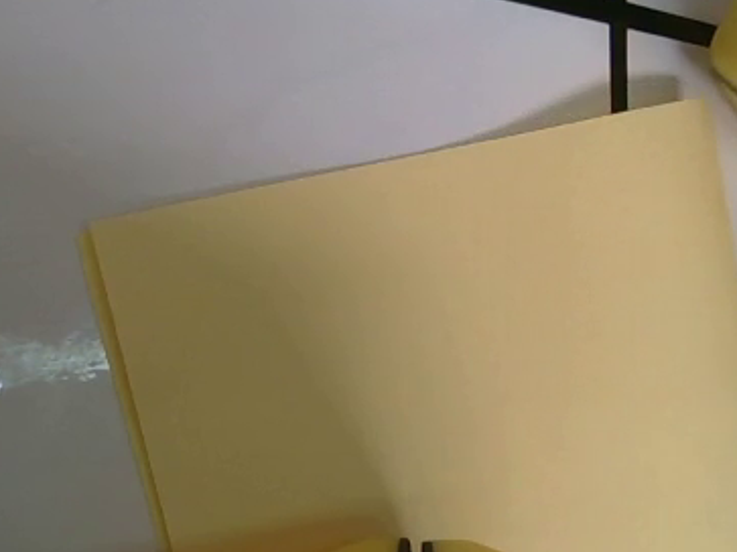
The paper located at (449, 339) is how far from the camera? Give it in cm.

10.1 centimeters

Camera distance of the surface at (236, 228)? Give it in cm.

8.5 centimeters

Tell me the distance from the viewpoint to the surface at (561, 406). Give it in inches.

4.4 inches

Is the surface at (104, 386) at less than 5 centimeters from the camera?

no

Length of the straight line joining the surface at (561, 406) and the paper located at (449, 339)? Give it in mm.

22 millimeters

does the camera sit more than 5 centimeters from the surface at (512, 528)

yes

